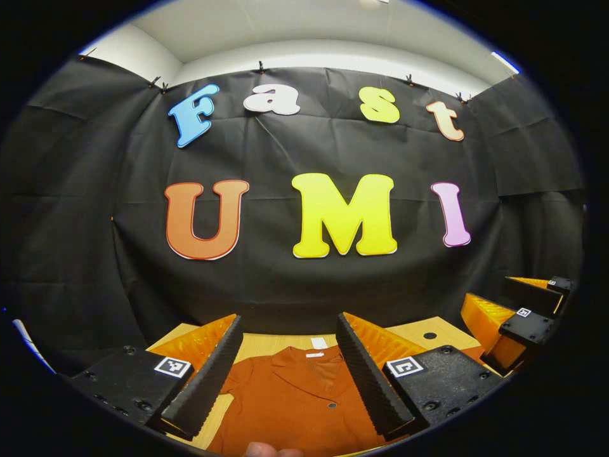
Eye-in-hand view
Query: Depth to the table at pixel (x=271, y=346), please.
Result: 24 inches.
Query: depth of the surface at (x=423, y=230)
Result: 27 inches.
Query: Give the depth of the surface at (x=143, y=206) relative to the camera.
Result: 25 inches.
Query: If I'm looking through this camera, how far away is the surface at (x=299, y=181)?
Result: 26 inches.
